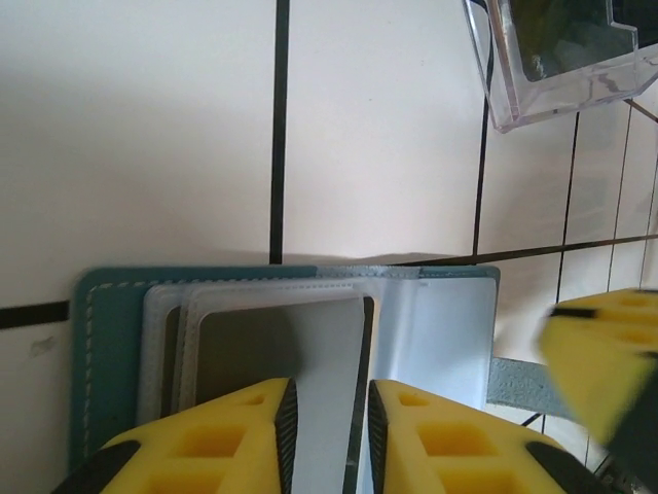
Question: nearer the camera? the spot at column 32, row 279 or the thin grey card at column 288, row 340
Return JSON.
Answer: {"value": "spot at column 32, row 279"}

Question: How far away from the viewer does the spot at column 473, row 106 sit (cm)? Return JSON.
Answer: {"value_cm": 15.8}

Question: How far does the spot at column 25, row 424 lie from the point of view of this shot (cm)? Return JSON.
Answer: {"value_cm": 7.5}

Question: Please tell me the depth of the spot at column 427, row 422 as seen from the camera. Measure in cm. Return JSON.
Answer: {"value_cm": 7.0}

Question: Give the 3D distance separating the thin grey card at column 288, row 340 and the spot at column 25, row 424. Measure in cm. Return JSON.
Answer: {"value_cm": 5.5}

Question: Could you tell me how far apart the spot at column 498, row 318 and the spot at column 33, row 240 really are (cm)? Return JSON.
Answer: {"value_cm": 18.4}

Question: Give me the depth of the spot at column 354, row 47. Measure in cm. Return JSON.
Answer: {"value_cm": 11.5}

